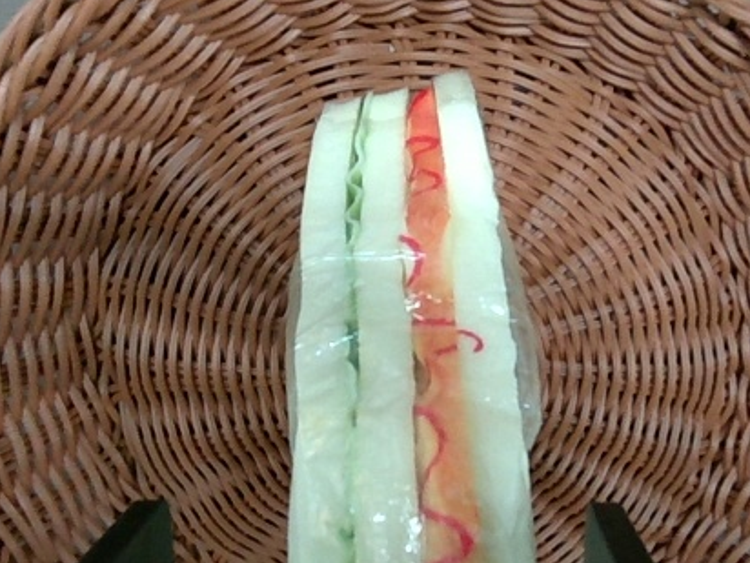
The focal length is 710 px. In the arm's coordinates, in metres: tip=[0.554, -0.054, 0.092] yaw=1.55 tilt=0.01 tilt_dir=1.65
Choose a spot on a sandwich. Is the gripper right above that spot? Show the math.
Sandwich: at (414, 388)
Where the gripper would land: (384, 514)
Offset right in the image ≈ 0.007 m
Offset up in the image ≈ 0.033 m
Image right, in the arm's axes = (cos(yaw), sin(yaw)) = (cos(1.55), sin(1.55)) = (0.021, 1.000)
Image up, in the arm's axes = (-sin(yaw), cos(yaw)) = (-1.000, 0.021)
Move = offset right × image right + offset up × image up = 0.007 × (0.021, 1.000) + 0.033 × (-1.000, 0.021) = (-0.033, 0.008) m
Goal = tip + move = (0.554, -0.054) + (-0.033, 0.008) = (0.521, -0.046) m
Length of the move = √((-0.033)² + 0.008²) = 0.034 m
Lined up (within 0.02 m)? 0.034 ≥ 0.02, so no
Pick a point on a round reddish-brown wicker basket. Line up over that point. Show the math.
Round reddish-brown wicker basket: at (723, 297)
Where the gripper would land: (384, 514)
Offset right in the image ≈ 0.110 m
Offset up in the image ≈ 0.035 m
Image right, in the arm's axes = (cos(yaw), sin(yaw)) = (cos(1.55), sin(1.55)) = (0.021, 1.000)
Image up, in the arm's axes = (-sin(yaw), cos(yaw)) = (-1.000, 0.021)
Move = offset right × image right + offset up × image up = 0.110 × (0.021, 1.000) + 0.035 × (-1.000, 0.021) = (-0.033, 0.111) m
Goal = tip + move = (0.554, -0.054) + (-0.033, 0.111) = (0.521, 0.057) m
Length of the move = √((-0.033)² + 0.111²) = 0.116 m
Already lined up (within 0.02 m)? 0.116 ≥ 0.02, so no
